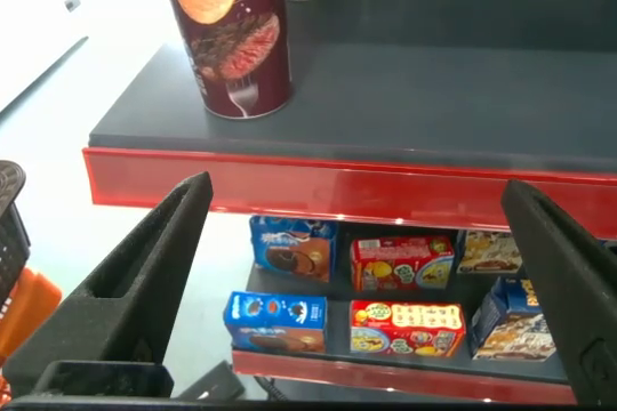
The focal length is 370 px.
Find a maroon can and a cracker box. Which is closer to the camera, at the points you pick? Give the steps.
Maroon can: pixel (231, 29), depth: about 20.6 cm
Cracker box: pixel (397, 327), depth: about 48.3 cm
Compare the depths: 20.6 < 48.3
Answer: maroon can
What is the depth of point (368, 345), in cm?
52.0
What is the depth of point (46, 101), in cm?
194.3
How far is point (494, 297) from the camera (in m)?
0.458
